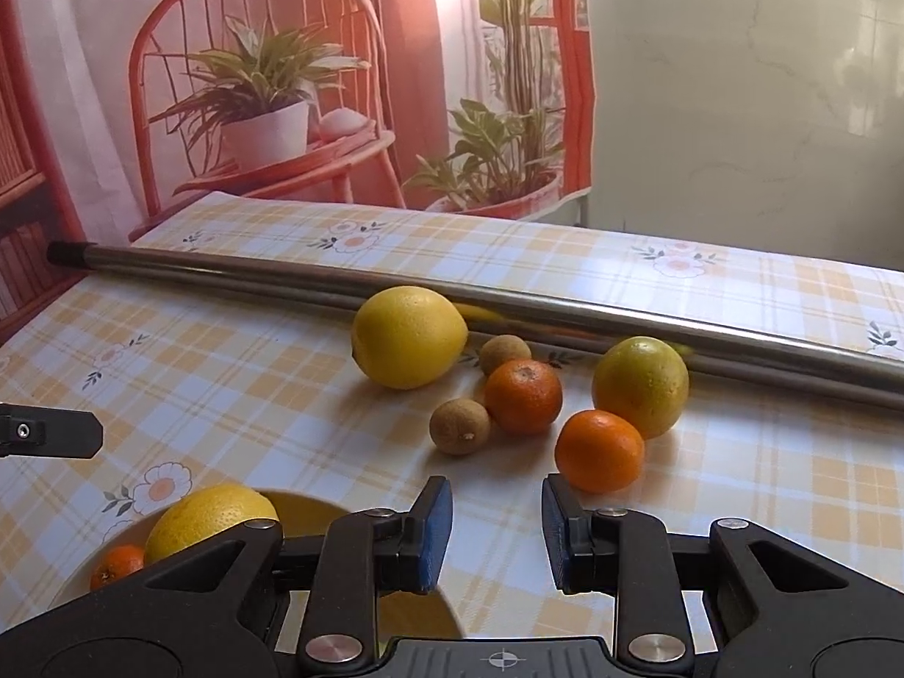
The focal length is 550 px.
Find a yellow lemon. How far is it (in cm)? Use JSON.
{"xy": [409, 334], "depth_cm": 27.0}
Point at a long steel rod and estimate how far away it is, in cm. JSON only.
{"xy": [719, 351], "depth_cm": 26.8}
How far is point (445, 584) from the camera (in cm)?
20.7
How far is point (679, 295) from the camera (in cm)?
35.0
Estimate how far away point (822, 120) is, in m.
1.026
